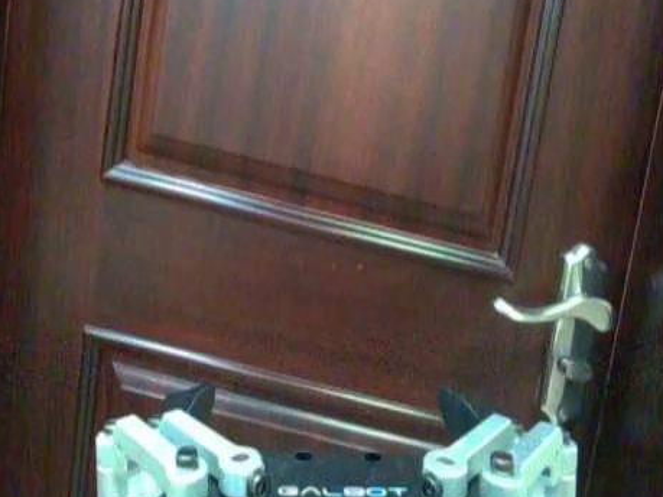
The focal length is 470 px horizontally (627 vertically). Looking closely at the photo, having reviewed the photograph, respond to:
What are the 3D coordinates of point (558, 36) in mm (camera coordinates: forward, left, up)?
(494, -232, 163)

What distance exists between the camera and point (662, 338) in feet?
1.49

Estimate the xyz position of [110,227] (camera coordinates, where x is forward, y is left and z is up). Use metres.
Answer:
(0.492, 0.238, 0.017)

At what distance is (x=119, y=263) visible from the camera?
0.49m

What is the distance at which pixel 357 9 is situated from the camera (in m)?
0.49

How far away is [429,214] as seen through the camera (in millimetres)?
504

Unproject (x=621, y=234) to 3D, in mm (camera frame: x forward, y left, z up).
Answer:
(509, -303, 11)

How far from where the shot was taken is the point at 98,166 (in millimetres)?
487

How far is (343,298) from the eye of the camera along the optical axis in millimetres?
506

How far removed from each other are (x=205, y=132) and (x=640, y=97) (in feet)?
1.48

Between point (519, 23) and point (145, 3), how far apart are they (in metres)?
0.39

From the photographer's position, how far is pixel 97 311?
0.50m

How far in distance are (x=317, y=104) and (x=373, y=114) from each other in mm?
59

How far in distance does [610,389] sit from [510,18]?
30.6 centimetres

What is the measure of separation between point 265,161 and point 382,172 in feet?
0.41

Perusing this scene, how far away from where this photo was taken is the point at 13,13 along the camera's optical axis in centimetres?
46.8

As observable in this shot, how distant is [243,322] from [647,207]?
424 millimetres

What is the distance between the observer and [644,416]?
46.0 cm
